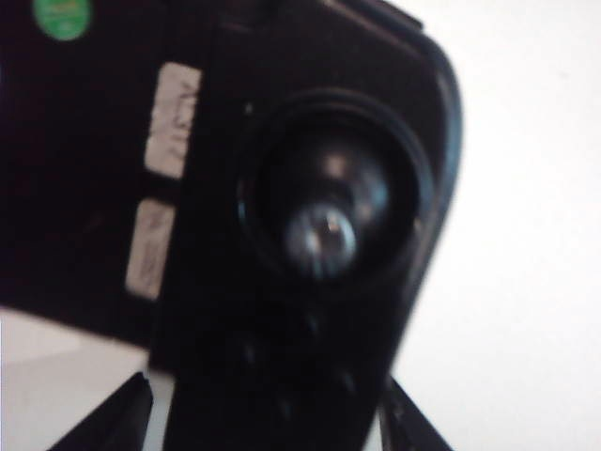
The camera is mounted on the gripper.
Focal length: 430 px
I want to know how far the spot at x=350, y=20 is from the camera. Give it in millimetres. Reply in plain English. Somewhere near 70 mm.
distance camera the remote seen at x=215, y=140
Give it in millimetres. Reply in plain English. About 74 mm.
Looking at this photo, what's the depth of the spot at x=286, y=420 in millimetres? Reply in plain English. 82 mm from the camera.
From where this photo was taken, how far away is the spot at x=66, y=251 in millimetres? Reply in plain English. 90 mm.
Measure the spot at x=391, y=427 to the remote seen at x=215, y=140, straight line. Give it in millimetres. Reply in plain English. roughly 68 mm
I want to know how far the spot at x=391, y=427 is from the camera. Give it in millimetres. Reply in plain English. 90 mm or so.
